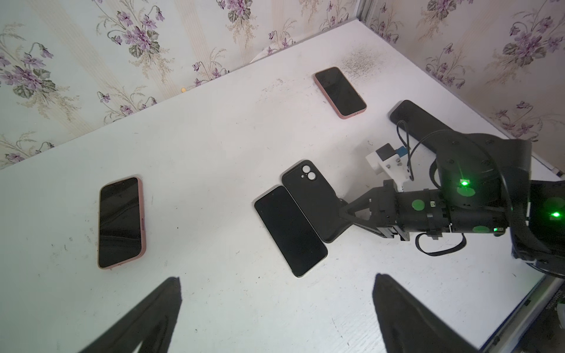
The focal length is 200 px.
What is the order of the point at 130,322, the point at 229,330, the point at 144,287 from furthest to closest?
1. the point at 144,287
2. the point at 229,330
3. the point at 130,322

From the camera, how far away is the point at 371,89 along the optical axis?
1.683ft

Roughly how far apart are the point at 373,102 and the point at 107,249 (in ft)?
2.047

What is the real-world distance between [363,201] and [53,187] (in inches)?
23.69

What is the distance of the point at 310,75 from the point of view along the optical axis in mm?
535

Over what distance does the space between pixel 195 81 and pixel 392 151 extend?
1.660ft

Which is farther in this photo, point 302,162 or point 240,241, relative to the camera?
point 302,162

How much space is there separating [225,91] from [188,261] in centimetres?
38.0

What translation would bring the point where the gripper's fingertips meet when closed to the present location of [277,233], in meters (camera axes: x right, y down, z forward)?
(-0.003, 0.049, 0.262)

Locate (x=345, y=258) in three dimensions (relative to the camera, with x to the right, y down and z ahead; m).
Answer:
(0.115, 0.137, 0.346)

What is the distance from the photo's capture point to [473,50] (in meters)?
0.506

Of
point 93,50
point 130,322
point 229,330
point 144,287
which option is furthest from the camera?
point 93,50

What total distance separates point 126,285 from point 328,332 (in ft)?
1.098

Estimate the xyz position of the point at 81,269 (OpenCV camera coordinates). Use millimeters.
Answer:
(-337, 153, 337)

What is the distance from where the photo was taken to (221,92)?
1.666 feet

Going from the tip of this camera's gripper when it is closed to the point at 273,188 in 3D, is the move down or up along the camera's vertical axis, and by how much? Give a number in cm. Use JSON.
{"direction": "up", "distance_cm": 2.4}

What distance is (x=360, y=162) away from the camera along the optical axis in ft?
1.389

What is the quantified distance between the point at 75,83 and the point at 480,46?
93.6 cm

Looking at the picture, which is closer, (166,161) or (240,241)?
(240,241)

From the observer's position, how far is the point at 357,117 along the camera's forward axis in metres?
0.475

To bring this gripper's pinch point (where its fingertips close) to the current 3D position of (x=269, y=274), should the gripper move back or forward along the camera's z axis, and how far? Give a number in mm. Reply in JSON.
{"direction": "forward", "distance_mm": 240}

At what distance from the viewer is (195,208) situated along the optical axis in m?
0.381

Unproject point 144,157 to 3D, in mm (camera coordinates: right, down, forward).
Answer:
(-290, -33, 428)

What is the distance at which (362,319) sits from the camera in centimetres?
30.9

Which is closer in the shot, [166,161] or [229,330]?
[229,330]

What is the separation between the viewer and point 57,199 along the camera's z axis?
1.275ft

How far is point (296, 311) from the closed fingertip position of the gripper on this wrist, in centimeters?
26.8
